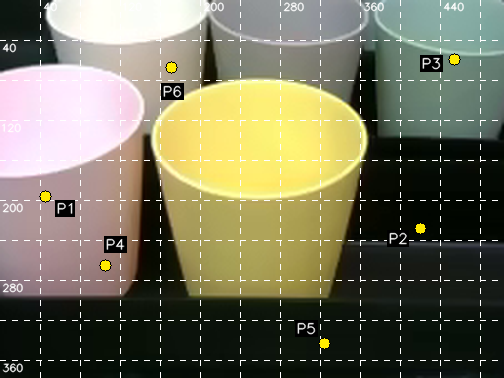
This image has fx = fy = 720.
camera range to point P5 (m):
0.268
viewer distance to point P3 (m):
0.307
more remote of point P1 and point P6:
point P6
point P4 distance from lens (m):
0.289
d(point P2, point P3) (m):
0.080
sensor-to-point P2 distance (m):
0.334
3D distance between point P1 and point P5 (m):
0.113
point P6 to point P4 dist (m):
0.103
